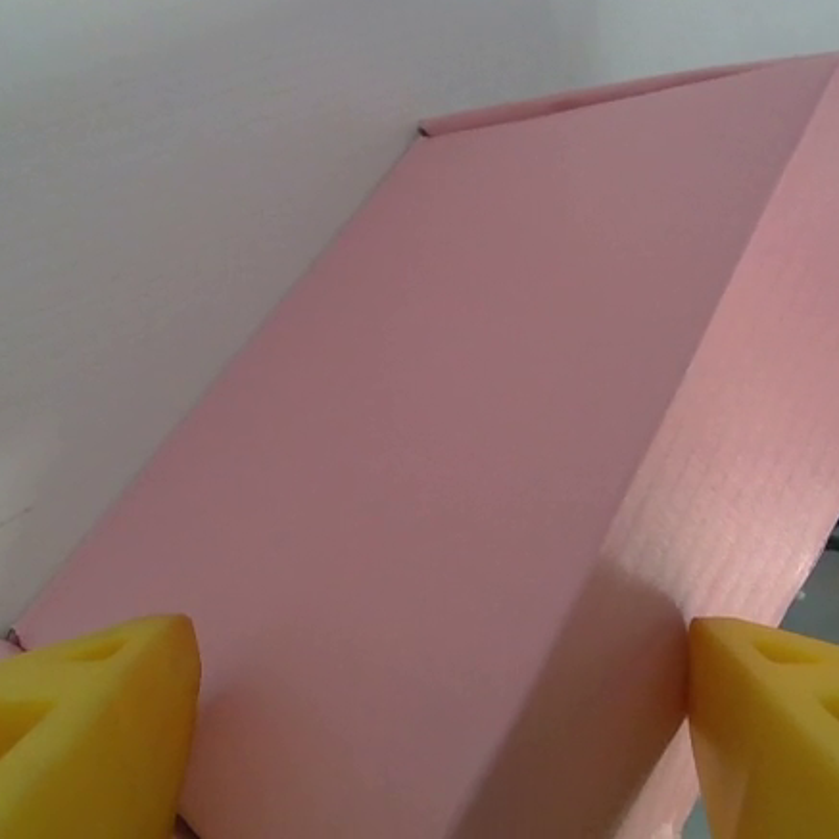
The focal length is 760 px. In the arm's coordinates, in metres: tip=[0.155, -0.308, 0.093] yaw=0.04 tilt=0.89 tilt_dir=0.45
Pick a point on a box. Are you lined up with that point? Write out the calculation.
Box: pixel (528, 436)
Spot straight below the gripper: (424, 657)
Error right in the image ~ 0.015 m
Error up in the image ~ 0.025 m
Image right, in the arm's axes = (cos(yaw), sin(yaw)) = (cos(0.04), sin(0.04)) = (0.999, 0.040)
Image up, in the arm's axes = (-sin(yaw), cos(yaw)) = (-0.040, 0.999)
Move = error right * image right + error up * image up = 0.015 * (0.999, 0.040) + 0.025 * (-0.040, 0.999) = (0.014, 0.026) m
Goal = tip + move = (0.155, -0.308) + (0.014, 0.026) = (0.169, -0.282) m
Distance to move = sqrt(0.014**2 + 0.026**2) = 0.030 m
Lined up (within 0.02 m)? 0.030 >= 0.02, so no
